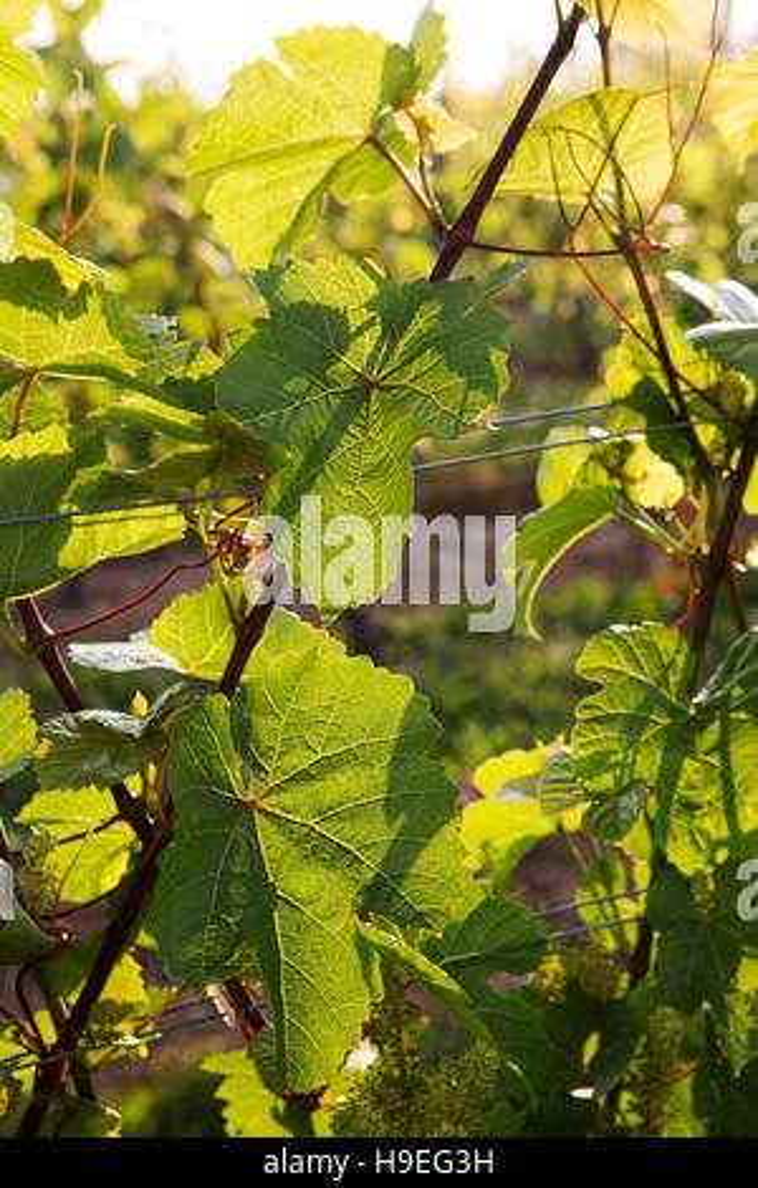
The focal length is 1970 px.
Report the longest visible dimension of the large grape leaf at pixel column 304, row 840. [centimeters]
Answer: About 14.7 cm.
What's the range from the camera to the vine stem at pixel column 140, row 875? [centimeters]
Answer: About 67.6 cm.
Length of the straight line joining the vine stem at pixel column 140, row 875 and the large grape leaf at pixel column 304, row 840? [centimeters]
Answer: About 6.4 cm.
